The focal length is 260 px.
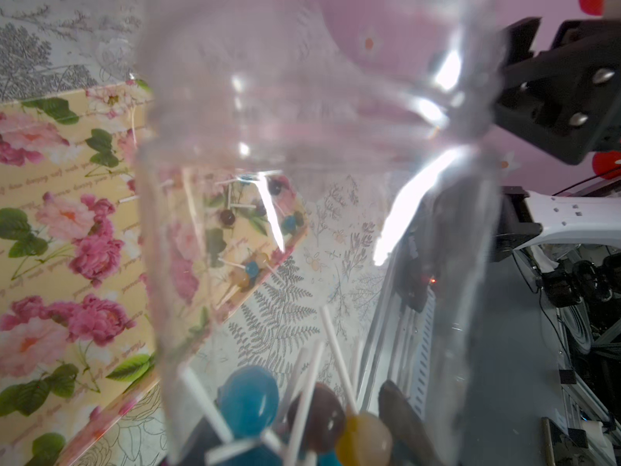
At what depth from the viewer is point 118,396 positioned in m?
0.172

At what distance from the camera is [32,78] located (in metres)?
0.220

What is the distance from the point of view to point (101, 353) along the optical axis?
6.91 inches

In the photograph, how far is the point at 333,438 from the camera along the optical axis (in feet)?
0.209

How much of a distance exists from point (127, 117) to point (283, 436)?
0.943 ft

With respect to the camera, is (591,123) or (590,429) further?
(590,429)

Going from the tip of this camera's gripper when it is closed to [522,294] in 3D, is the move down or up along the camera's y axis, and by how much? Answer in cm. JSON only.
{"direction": "down", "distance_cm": 7.7}

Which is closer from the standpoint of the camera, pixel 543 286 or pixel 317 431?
pixel 317 431

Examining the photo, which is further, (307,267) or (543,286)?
(543,286)

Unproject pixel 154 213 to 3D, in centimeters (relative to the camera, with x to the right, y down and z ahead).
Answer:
(-13.1, -1.5, 22.1)

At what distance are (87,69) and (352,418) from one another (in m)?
0.339

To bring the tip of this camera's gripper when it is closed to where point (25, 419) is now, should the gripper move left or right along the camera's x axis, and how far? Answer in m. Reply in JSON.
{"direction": "left", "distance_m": 0.166}

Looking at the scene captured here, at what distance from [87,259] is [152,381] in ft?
0.314

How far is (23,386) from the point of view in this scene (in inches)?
6.00

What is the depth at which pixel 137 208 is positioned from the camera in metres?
0.221

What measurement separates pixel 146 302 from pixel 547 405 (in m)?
0.681

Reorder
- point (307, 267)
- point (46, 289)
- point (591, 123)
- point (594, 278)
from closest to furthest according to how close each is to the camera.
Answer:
point (591, 123)
point (46, 289)
point (307, 267)
point (594, 278)

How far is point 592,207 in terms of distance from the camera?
1.087 ft

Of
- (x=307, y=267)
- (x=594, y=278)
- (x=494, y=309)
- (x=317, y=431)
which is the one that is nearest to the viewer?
(x=317, y=431)

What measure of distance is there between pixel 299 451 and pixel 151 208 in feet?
0.717

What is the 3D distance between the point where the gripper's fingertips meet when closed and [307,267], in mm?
213

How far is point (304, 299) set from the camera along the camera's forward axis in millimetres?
286

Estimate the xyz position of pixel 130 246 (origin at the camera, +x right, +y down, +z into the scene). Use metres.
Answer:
(-0.143, 0.011, 0.208)

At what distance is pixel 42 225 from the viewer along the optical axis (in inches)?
7.26

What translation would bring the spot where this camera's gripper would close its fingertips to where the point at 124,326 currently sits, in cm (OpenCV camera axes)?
(-13.5, 1.0, 9.4)

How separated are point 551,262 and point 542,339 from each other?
0.820ft

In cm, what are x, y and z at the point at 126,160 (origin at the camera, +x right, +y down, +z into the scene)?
(-16.1, -5.9, 23.1)
